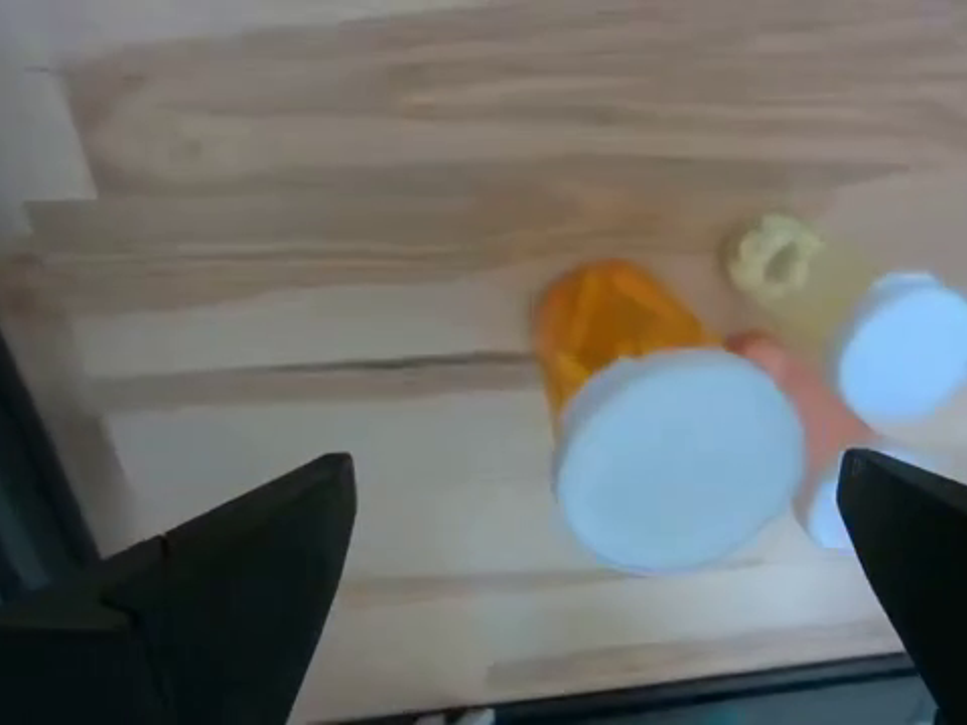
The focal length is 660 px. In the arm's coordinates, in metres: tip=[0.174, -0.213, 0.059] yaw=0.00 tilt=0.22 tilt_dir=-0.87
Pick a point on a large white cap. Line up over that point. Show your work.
Large white cap: pixel (663, 444)
Where the gripper would land: (598, 482)
Offset right in the image ≈ 0.011 m
Offset up in the image ≈ 0.006 m
Image right, in the arm's axes = (cos(yaw), sin(yaw)) = (cos(0.00), sin(0.00)) = (1.000, 0.000)
Image up, in the arm's axes = (-sin(yaw), cos(yaw)) = (0.000, 1.000)
Move = offset right · image right + offset up · image up = 0.011 · (1.000, 0.000) + 0.006 · (0.000, 1.000) = (0.011, 0.006) m
New position = tip + move = (0.174, -0.213) + (0.011, 0.006) = (0.185, -0.207) m
Length of the move = √(0.011² + 0.006²) = 0.013 m
Lined up before moving (within 0.02 m)? 0.013 < 0.02, so yes
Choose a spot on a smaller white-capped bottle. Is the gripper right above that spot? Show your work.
Smaller white-capped bottle: pixel (903, 353)
Where the gripper would land: (598, 482)
Offset right in the image ≈ 0.056 m
Offset up in the image ≈ 0.017 m
Image right, in the arm's axes = (cos(yaw), sin(yaw)) = (cos(0.00), sin(0.00)) = (1.000, 0.000)
Image up, in the arm's axes = (-sin(yaw), cos(yaw)) = (0.000, 1.000)
Move = offset right · image right + offset up · image up = 0.056 · (1.000, 0.000) + 0.017 · (0.000, 1.000) = (0.056, 0.017) m
New position = tip + move = (0.174, -0.213) + (0.056, 0.017) = (0.230, -0.196) m
Length of the move = √(0.056² + 0.017²) = 0.059 m
Lined up (within 0.02 m)? 0.059 ≥ 0.02, so no
